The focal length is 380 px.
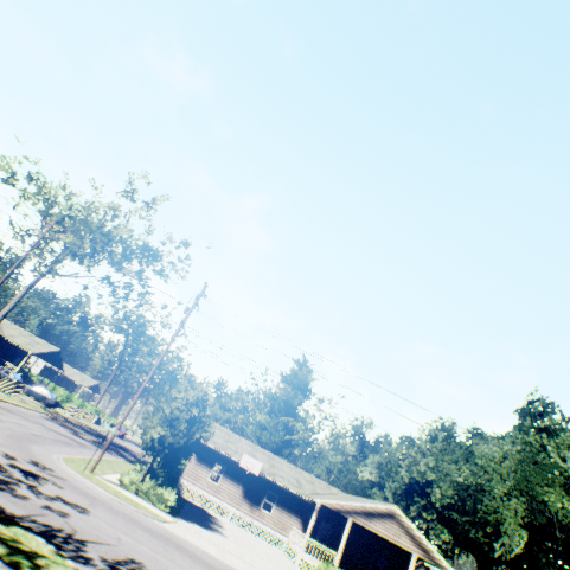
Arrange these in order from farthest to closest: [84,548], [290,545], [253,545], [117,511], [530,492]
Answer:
[290,545] → [530,492] → [253,545] → [117,511] → [84,548]

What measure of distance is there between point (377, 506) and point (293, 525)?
7.58m

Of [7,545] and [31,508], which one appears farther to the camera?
[31,508]

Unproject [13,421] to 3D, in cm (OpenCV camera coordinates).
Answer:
(-1588, 798, 2038)

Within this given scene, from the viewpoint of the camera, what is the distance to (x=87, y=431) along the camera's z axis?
1495 inches

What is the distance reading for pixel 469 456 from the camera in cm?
5984

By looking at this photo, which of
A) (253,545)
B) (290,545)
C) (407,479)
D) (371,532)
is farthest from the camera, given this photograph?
(407,479)

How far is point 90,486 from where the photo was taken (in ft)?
50.9

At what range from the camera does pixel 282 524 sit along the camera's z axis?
102ft

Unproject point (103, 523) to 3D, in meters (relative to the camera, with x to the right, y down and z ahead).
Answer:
(-5.98, 7.83, 11.66)

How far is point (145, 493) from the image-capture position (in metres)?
18.9

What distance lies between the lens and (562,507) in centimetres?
2573

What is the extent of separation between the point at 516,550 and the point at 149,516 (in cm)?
2746

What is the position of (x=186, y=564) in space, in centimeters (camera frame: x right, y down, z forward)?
(-340, 955, 1237)

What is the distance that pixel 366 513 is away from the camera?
2815 cm

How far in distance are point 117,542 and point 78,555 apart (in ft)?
8.98

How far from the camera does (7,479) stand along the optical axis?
10487 millimetres

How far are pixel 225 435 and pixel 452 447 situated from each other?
1591 inches

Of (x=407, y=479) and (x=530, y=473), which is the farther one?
(x=407, y=479)

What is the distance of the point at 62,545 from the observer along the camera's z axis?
8.27 m

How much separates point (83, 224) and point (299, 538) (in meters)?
28.8

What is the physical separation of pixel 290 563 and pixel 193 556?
16.6 m

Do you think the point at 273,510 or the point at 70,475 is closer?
the point at 70,475
